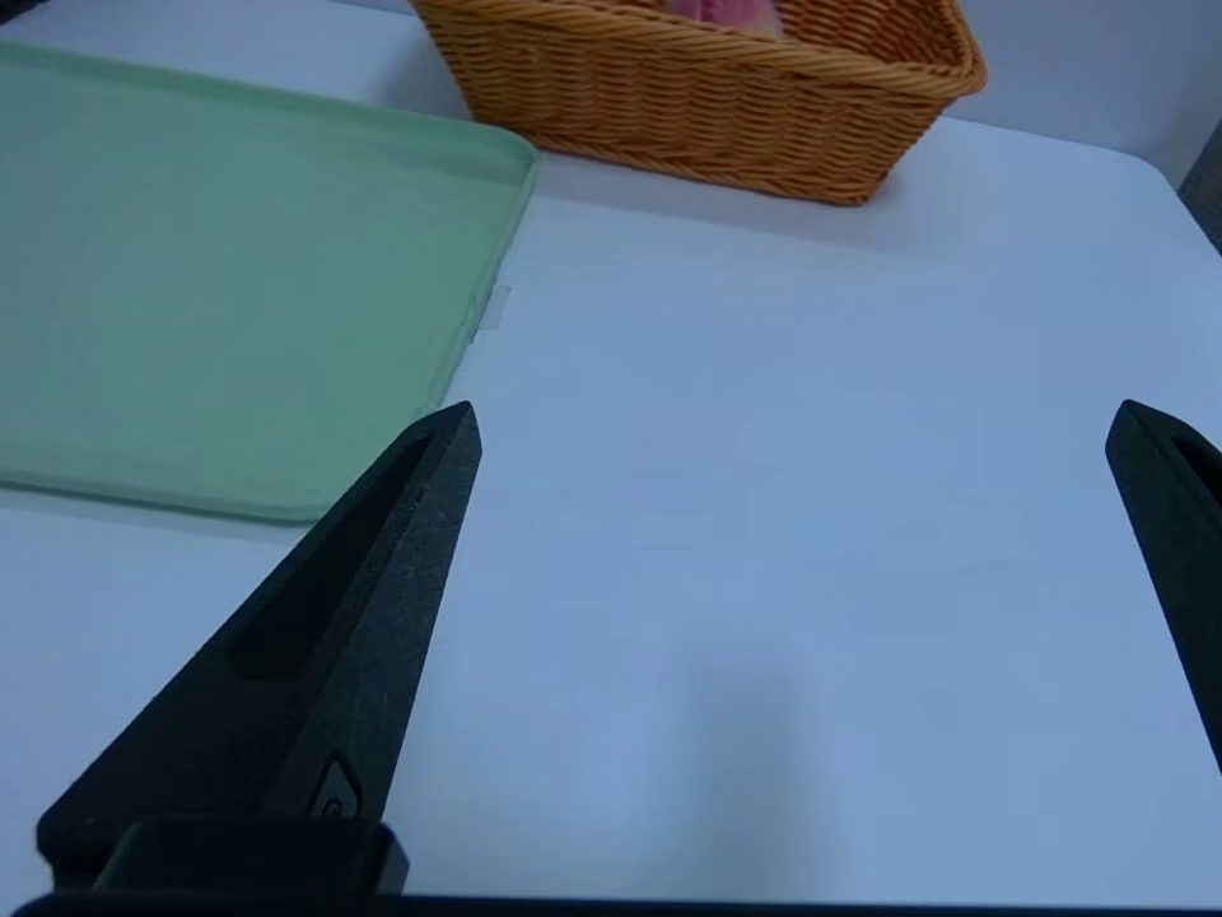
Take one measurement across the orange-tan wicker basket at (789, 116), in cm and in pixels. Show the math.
True span ~ 24.9 cm
Edges: (467, 102), (950, 102)
Span in pixels = 950 - 467 = 483 px
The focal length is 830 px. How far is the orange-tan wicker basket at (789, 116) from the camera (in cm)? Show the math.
Depth = focal length * true span / span in pixels = 830 * 24.9 / 483 = 42.8 cm
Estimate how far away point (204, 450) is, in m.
0.271
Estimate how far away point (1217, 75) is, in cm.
56.3
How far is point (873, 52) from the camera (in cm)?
52.9
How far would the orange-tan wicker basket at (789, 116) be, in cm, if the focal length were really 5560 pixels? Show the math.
Depth = focal length * true span / span in pixels = 5560 * 24.9 / 483 = 286.6 cm
